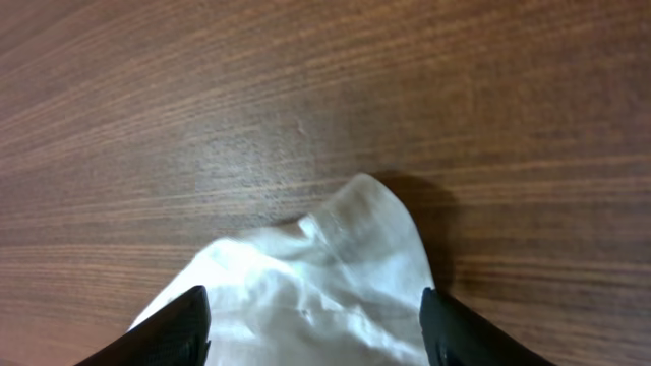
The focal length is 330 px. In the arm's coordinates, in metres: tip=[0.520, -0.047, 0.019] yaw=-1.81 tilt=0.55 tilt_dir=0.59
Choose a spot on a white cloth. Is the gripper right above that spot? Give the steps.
White cloth: pixel (315, 281)
Where the gripper would land: (346, 280)
Offset right in the picture ≈ -0.012 m
Offset up in the picture ≈ -0.002 m
Picture right, in the arm's axes = (cos(yaw), sin(yaw)) = (cos(-1.81), sin(-1.81)) = (-0.237, -0.972)
Picture up, in the arm's axes = (-sin(yaw), cos(yaw)) = (0.972, -0.237)
Move = offset right × picture right + offset up × picture up = -0.012 × (-0.237, -0.972) + (-0.002) × (0.972, -0.237) = (0.001, 0.012) m
New position = tip + move = (0.520, -0.047) + (0.001, 0.012) = (0.521, -0.035) m
Length of the move = √(0.001² + 0.012²) = 0.012 m
Lined up (within 0.02 m)? 0.012 < 0.02, so yes
